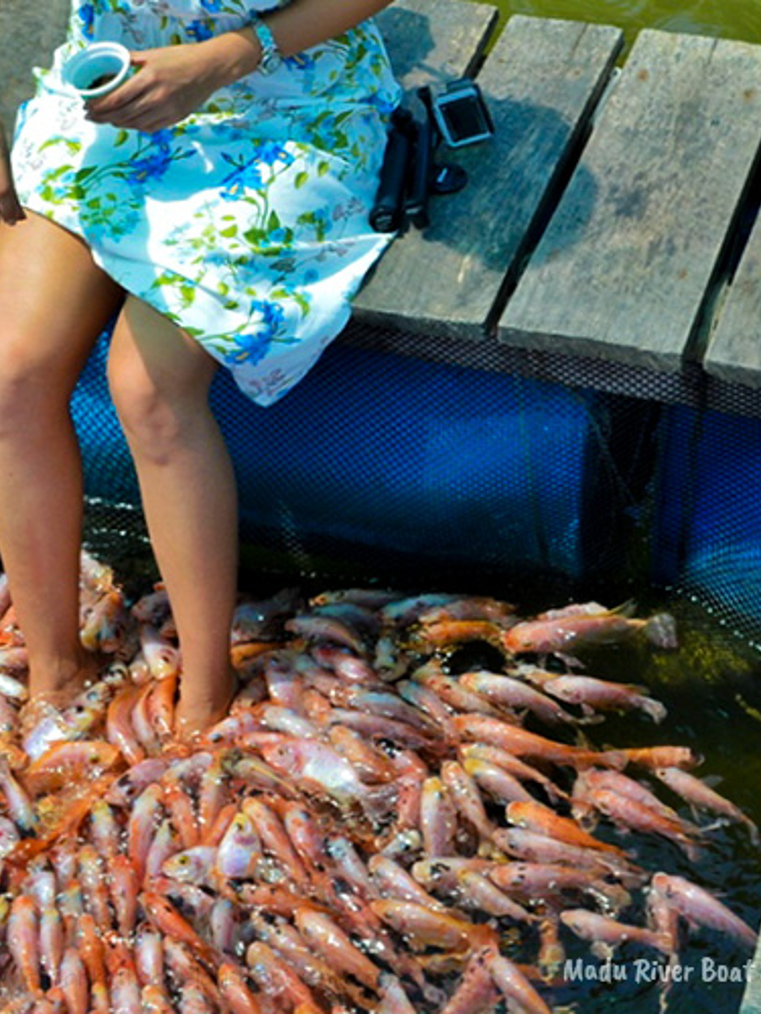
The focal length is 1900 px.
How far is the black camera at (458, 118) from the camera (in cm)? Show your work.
Endpoints: (451, 82), (473, 145)
Real size ≈ 13.9 cm
Size in pixels = √((473 - 451)² + (145 - 82)²) = 67 px
Depth = focal length × real size / size in pixels = 1900 × 13.9 / 67 = 394.2 cm
